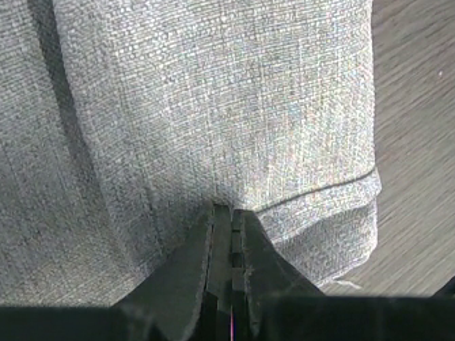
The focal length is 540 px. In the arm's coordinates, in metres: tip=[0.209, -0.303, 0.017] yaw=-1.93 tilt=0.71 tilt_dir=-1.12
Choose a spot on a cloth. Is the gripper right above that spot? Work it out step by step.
Cloth: pixel (83, 34)
Spot straight below the gripper: (218, 210)
Offset right in the picture ~ -0.034 m
Offset up in the picture ~ 0.054 m
Picture right, in the arm's axes = (cos(yaw), sin(yaw)) = (cos(-1.93), sin(-1.93)) = (-0.352, -0.936)
Picture up, in the arm's axes = (-sin(yaw), cos(yaw)) = (0.936, -0.352)
Move = offset right * picture right + offset up * picture up = -0.034 * (-0.352, -0.936) + 0.054 * (0.936, -0.352) = (0.063, 0.013) m
Target = tip + move = (0.209, -0.303) + (0.063, 0.013) = (0.272, -0.290) m
Length of the move = sqrt(0.063**2 + 0.013**2) = 0.064 m
Lined up (within 0.02 m)? 0.064 >= 0.02, so no
